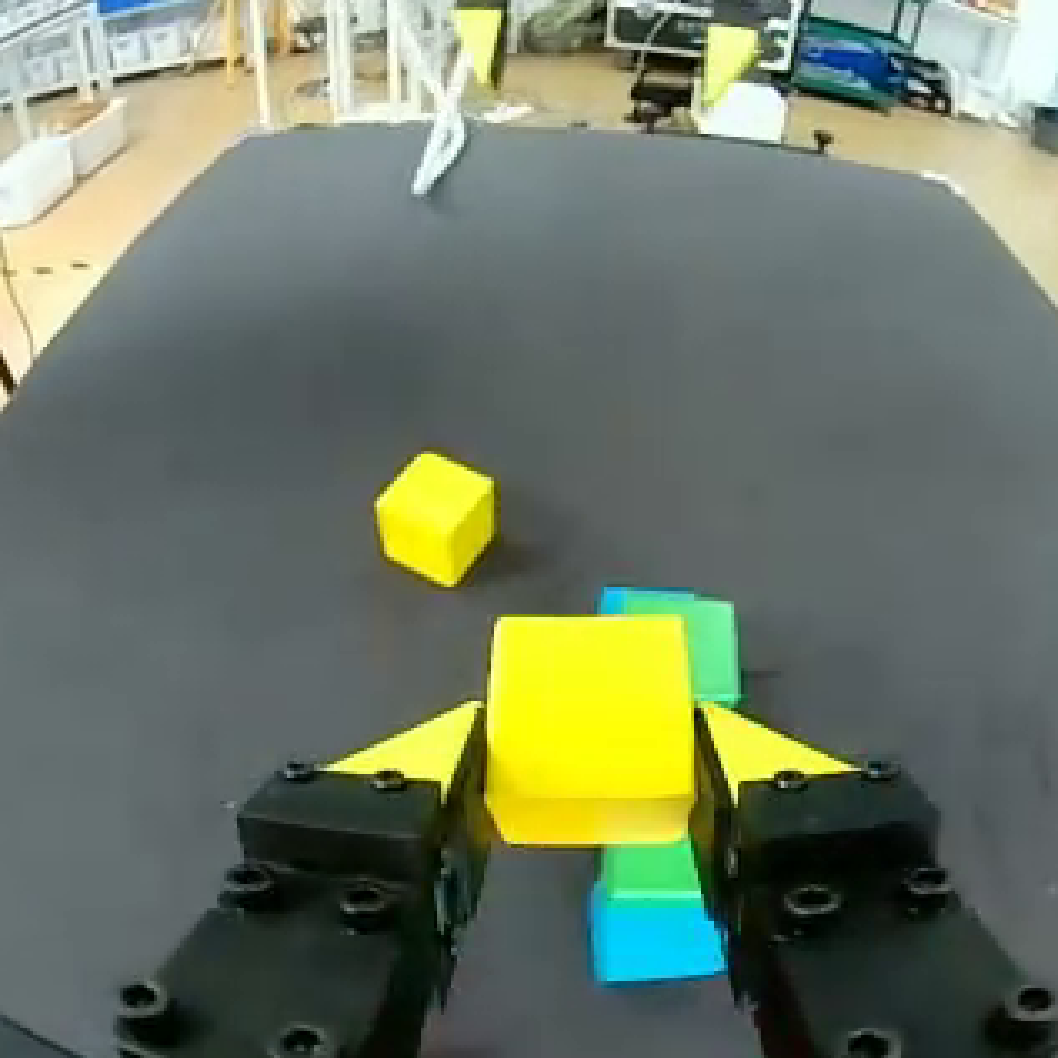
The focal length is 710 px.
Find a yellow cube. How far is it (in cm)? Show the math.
Location: (435, 512)
Edge pixels: (410, 566), (461, 464)
Size in the image = √((461 − 410)² + (566 − 464)²) = 114 px
Actual size ≈ 4.1 cm
Depth = focal length × actual size ÷ size in the image = 710 × 4.1 ÷ 114 = 25.5 cm
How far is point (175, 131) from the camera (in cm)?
257.6
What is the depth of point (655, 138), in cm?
57.5
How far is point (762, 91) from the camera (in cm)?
213.1
